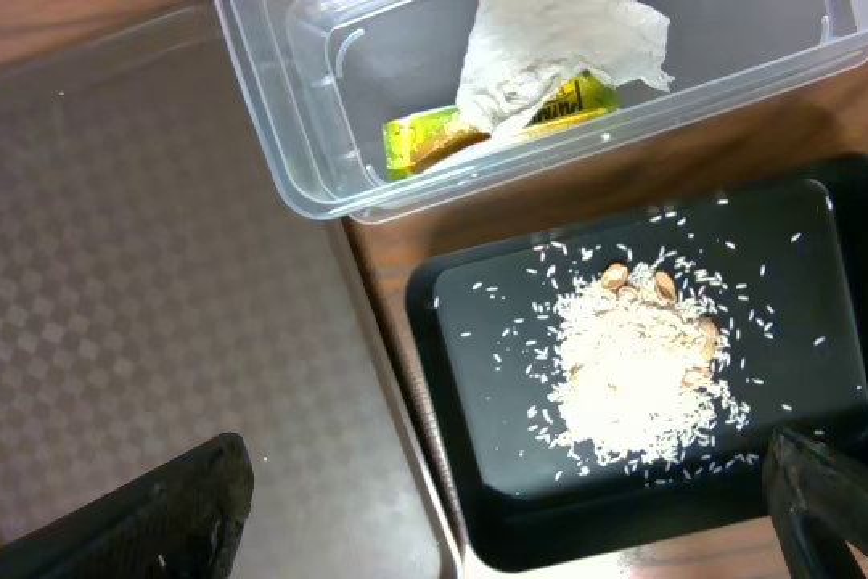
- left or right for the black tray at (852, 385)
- right
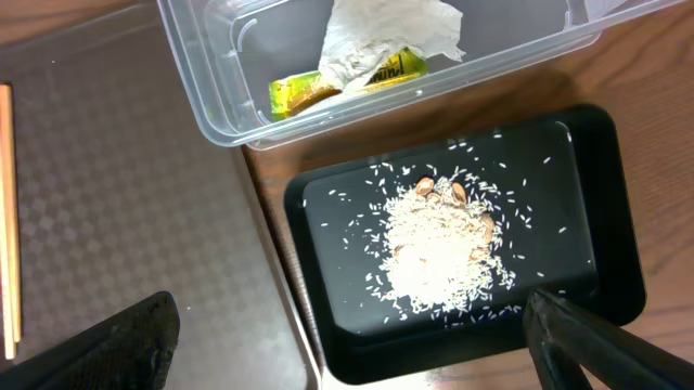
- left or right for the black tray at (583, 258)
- right
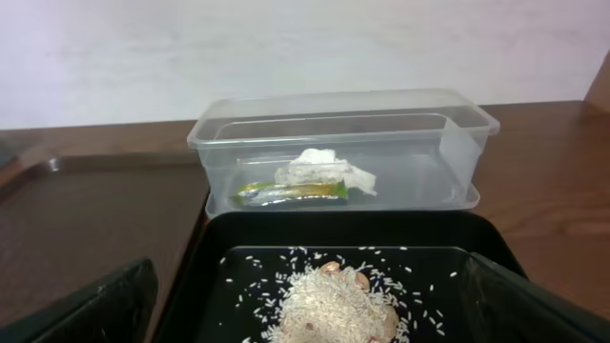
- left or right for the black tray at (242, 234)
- left
